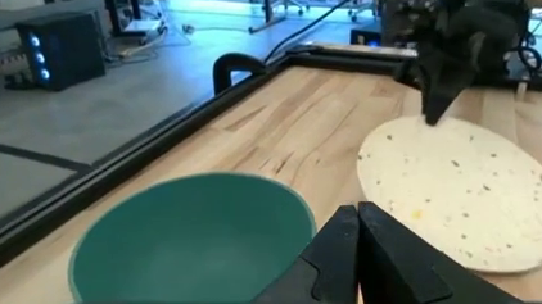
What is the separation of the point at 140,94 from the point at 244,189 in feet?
9.991

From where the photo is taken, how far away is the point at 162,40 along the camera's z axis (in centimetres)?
442.1

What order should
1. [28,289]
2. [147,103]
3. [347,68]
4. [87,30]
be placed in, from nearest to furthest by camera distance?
1. [28,289]
2. [347,68]
3. [147,103]
4. [87,30]

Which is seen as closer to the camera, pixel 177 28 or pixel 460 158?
pixel 460 158

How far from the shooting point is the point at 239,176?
327mm

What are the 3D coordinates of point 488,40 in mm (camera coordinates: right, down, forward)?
(220, -113, 398)

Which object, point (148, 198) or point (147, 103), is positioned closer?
point (148, 198)

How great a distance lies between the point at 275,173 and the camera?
1.527ft

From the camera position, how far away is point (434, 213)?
1.191ft

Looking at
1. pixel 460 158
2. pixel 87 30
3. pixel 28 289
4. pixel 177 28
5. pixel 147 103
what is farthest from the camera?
pixel 177 28

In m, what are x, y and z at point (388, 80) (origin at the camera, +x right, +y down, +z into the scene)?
(0.210, -0.128, 0.723)

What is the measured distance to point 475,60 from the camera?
43.2cm

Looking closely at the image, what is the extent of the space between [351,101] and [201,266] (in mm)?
400

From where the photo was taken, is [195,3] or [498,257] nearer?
[498,257]

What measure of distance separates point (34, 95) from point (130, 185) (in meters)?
3.299

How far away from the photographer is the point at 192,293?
30.8 centimetres

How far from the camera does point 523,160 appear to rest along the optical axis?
1.429ft

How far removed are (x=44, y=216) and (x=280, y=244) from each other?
0.228 metres

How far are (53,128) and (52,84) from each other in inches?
30.59

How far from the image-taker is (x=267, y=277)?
1.013 ft

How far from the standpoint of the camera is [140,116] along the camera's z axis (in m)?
2.847

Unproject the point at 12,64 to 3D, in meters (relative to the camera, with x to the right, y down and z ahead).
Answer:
(-2.068, -0.705, 3.559)

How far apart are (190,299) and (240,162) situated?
213 mm
